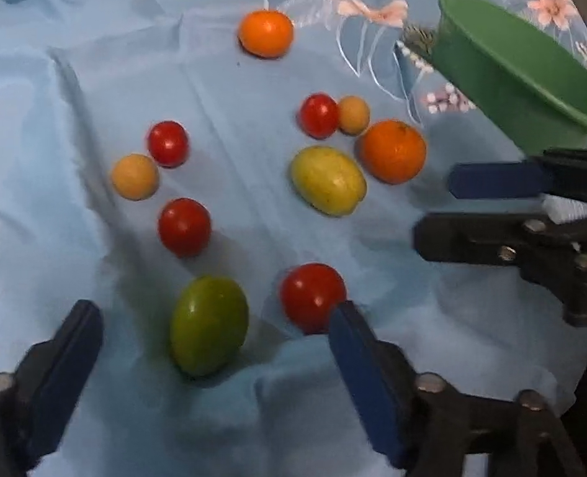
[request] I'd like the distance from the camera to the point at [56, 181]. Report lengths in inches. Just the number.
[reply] 6.7
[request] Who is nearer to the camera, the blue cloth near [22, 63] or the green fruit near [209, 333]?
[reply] green fruit
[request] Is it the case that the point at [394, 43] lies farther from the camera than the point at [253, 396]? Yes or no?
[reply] yes
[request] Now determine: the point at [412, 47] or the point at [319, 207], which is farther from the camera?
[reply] point at [412, 47]
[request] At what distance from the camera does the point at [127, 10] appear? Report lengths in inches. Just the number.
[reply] 10.0
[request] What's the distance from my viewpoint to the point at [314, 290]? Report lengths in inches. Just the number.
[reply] 6.7
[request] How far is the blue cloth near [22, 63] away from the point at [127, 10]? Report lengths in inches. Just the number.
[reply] 4.0
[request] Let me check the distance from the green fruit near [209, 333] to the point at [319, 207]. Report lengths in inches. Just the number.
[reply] 3.9
